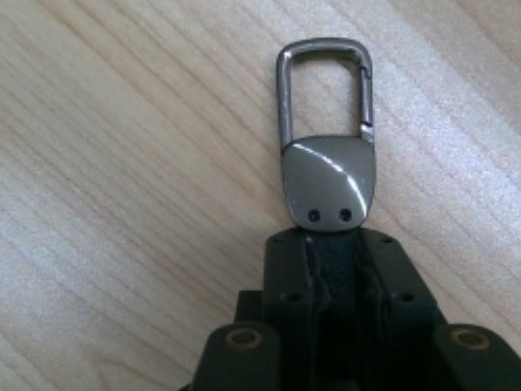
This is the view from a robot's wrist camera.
camera-to-silver metal key clip distance	8.6 cm
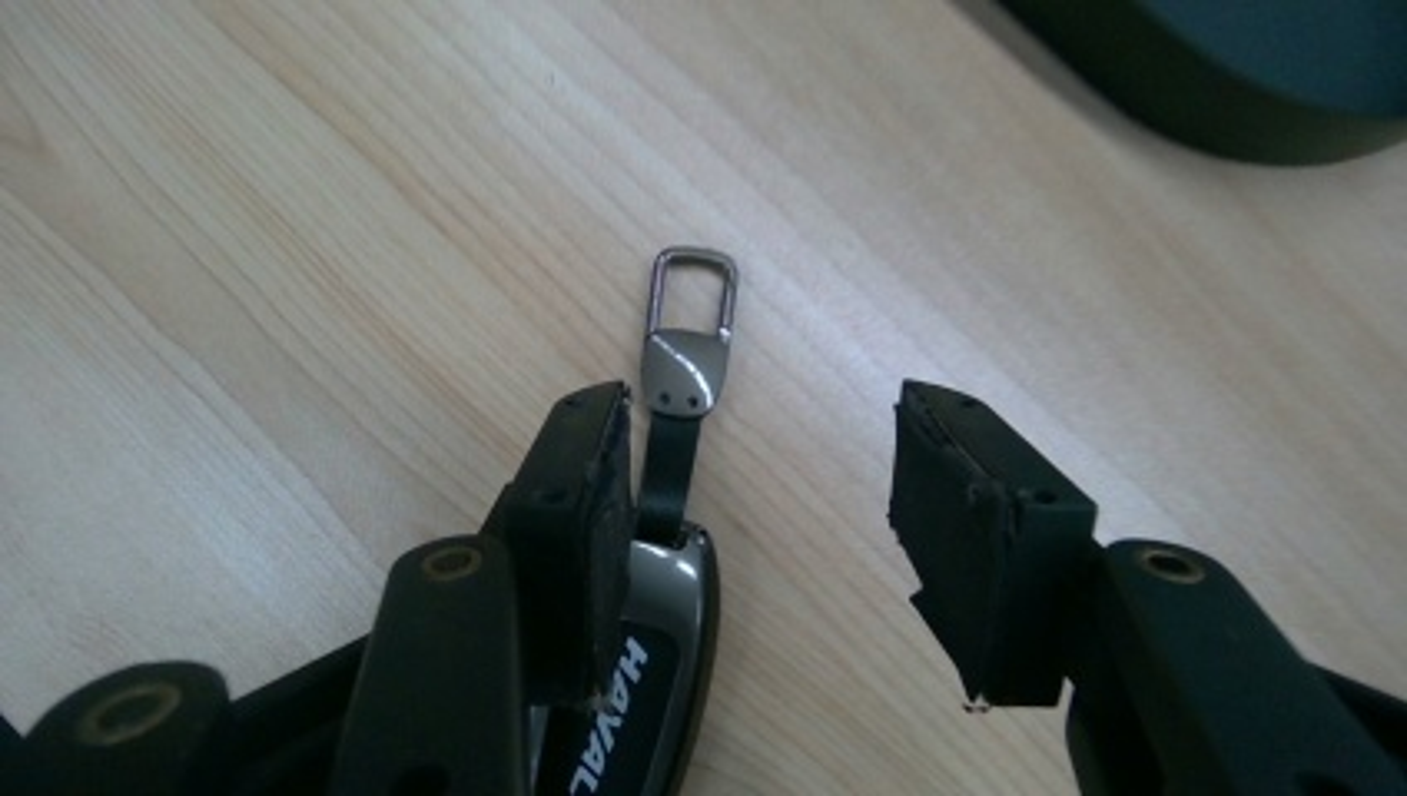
camera-to-silver metal key clip distance	17.5 cm
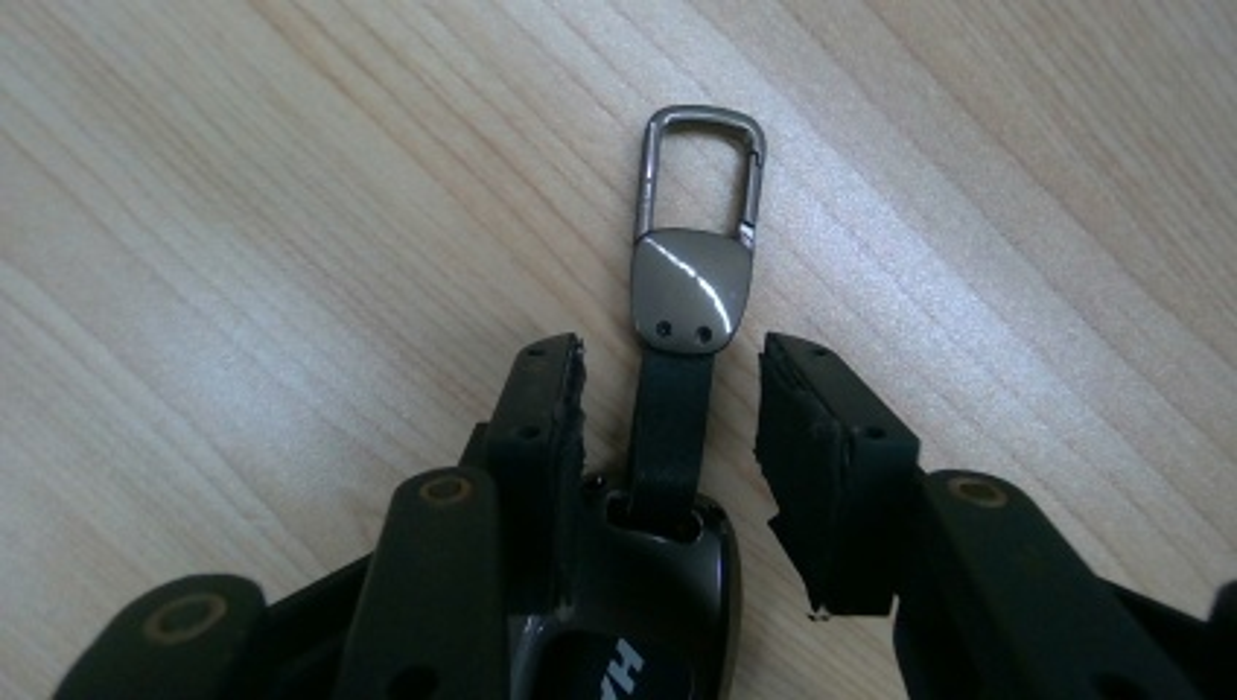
camera-to-silver metal key clip distance	9.6 cm
